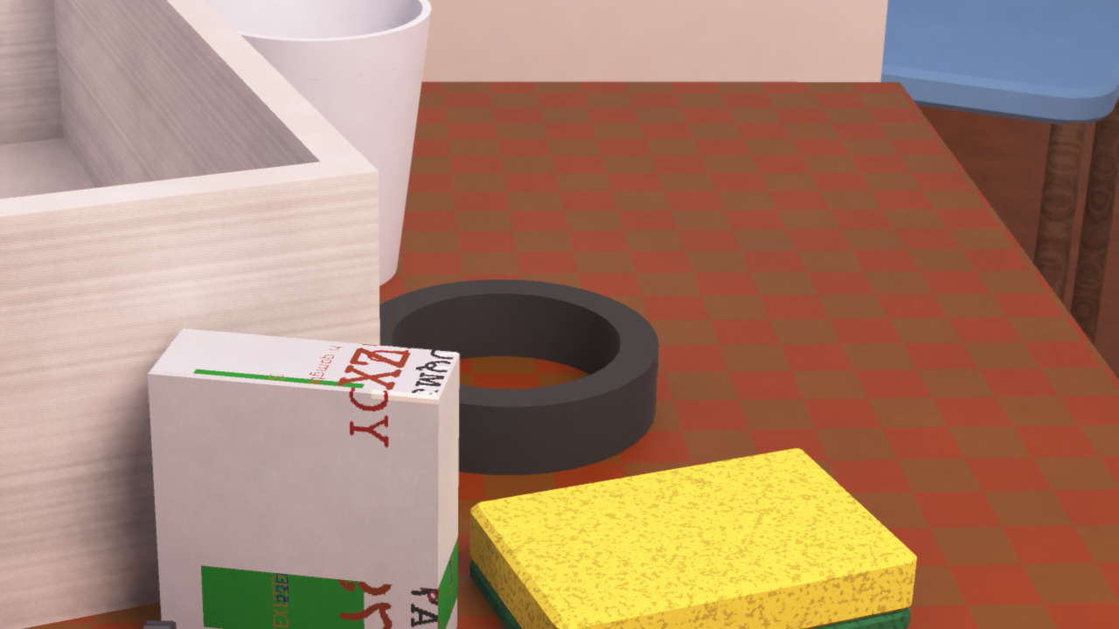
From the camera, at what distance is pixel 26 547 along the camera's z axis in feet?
1.895

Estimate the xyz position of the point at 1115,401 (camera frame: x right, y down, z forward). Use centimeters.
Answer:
(19.0, 3.0, 73.5)

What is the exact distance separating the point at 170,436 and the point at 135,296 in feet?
0.131

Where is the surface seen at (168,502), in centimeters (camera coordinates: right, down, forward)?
(-10.1, 4.9, 55.7)

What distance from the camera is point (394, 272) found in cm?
82.0

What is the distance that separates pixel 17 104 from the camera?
929mm

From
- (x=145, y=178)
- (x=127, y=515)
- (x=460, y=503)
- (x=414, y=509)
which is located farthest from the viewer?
(x=145, y=178)

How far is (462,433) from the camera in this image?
67.0 cm

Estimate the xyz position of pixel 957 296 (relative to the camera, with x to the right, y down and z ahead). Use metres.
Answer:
(0.151, -0.007, 0.815)

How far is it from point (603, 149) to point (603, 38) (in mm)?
185

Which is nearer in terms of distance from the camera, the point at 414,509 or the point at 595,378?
the point at 414,509

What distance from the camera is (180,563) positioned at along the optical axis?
56.4 centimetres

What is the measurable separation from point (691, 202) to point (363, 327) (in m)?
0.329

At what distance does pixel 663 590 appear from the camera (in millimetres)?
568

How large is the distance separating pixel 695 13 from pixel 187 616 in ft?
2.061

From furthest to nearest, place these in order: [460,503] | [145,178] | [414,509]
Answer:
[145,178], [460,503], [414,509]

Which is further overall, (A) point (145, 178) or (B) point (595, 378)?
(A) point (145, 178)

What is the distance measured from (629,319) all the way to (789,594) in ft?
0.569

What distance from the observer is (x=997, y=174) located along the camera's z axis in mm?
2846

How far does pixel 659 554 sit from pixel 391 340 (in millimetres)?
160

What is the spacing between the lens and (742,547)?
589 mm

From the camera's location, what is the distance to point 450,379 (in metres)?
0.548
